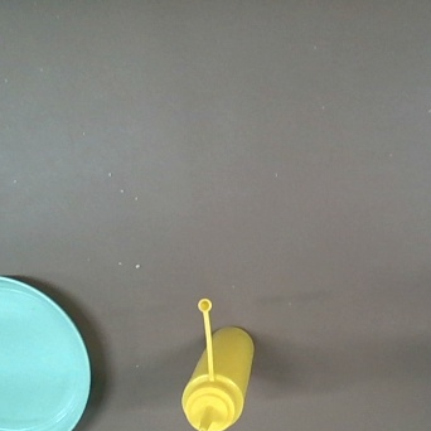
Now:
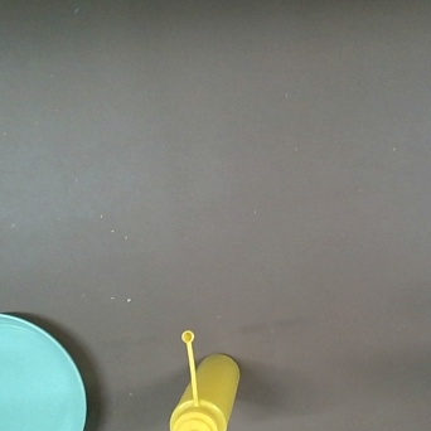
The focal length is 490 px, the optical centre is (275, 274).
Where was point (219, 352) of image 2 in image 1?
[233, 324]
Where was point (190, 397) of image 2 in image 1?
[205, 371]
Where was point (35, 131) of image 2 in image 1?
[40, 79]
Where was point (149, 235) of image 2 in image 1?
[161, 196]
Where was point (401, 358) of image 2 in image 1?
[426, 337]
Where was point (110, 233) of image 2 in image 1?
[119, 193]
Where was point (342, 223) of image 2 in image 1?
[370, 190]
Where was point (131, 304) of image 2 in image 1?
[140, 270]
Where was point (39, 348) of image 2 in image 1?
[41, 314]
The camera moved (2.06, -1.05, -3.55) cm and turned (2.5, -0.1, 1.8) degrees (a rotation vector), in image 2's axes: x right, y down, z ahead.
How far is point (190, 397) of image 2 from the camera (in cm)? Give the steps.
Match in image 1: (205, 371)
Lens distortion: small
Without the rotation = (205, 371) rotated by (-2.5, 0.1, -1.8) degrees = (209, 396)
Disparity in x = 209 − 190 = 19 px
Pixels from centre = 209 − 275 = -66 px
Depth = (focal length × move right − pixels from centre × move ahead) ÷ disparity = (490 × 2.06 − (-66) × (-3.55)) ÷ 19 = (1009.4 − 234.3) ÷ 19 = 775.1 ÷ 19 = 40.8 cm
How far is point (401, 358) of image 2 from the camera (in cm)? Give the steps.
Match in image 1: (426, 337)
Lens distortion: small
Without the rotation = (426, 337) rotated by (-2.5, 0.1, -1.8) degrees = (430, 354)
Disparity in x = 430 − 401 = 29 px
Pixels from centre = 430 − 275 = 155 px
Depth = (focal length × move right − pixels from centre × move ahead) ÷ disparity = (490 × 2.06 − 155 × (-3.55)) ÷ 29 = (1009.4 − (-550.25)) ÷ 29 = 1559.65 ÷ 29 = 53.8 cm
